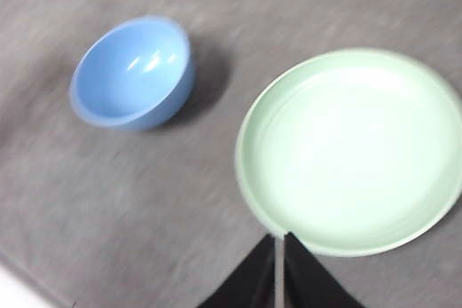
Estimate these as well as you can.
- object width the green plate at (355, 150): 20.4 centimeters.
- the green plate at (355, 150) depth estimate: 36.9 centimeters.
